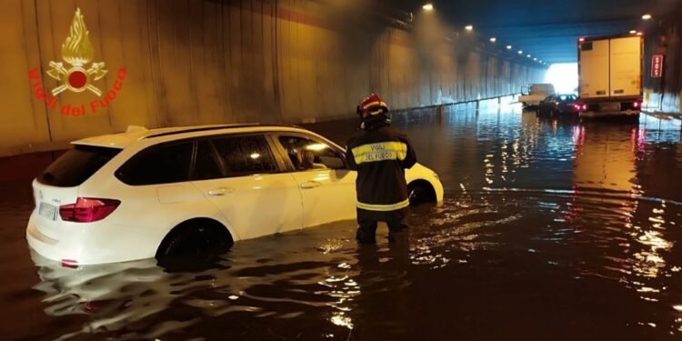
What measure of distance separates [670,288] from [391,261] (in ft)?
7.76

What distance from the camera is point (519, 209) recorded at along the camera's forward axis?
25.1 feet

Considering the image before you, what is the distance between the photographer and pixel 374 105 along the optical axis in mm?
5266

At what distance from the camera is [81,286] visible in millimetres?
4773

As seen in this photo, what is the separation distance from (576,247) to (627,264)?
0.61m

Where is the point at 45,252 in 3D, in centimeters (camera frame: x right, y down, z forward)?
(-258, 72, 494)

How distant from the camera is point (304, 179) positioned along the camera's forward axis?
604cm

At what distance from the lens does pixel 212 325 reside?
161 inches

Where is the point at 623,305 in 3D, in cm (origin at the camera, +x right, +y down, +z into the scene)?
(216, 103, 430)

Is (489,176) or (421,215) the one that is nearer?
(421,215)

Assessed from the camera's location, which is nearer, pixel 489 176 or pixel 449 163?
pixel 489 176

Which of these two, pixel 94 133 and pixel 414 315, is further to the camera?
pixel 94 133

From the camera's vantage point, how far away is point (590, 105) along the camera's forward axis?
24.8 meters

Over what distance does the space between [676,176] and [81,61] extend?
11.7 m

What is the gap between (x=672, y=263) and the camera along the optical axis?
526cm

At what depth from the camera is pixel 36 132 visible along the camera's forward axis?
10781 millimetres

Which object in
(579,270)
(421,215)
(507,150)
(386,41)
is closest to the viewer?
(579,270)

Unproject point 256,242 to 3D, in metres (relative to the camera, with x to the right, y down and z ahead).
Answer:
(-0.87, 0.74, 5.84)

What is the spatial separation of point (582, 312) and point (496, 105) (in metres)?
51.4

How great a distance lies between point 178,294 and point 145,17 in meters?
10.4

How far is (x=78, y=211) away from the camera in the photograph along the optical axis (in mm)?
4668

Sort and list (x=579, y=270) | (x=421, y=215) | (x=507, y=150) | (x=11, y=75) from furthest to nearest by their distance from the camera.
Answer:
(x=507, y=150) → (x=11, y=75) → (x=421, y=215) → (x=579, y=270)

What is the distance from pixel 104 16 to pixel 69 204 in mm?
8804
